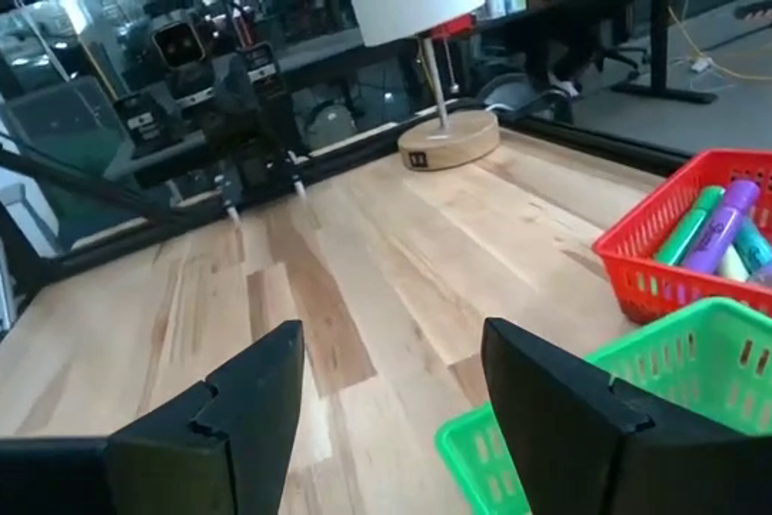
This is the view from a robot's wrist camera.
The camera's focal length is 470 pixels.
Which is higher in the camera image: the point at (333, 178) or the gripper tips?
the point at (333, 178)
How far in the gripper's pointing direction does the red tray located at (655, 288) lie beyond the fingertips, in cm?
~14.2 cm
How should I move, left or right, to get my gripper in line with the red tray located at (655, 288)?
right
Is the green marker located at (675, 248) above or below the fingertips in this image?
above
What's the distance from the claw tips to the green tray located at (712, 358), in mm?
~194 mm
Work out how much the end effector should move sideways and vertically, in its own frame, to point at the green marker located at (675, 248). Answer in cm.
right by 19.5 cm, down by 4.4 cm
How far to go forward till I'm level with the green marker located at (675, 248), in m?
~0.185 m
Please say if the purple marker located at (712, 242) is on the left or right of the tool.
right
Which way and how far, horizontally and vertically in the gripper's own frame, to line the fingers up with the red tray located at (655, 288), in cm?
right by 15.8 cm, down by 5.2 cm
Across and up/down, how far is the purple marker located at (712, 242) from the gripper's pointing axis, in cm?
right by 20.7 cm, down by 3.5 cm
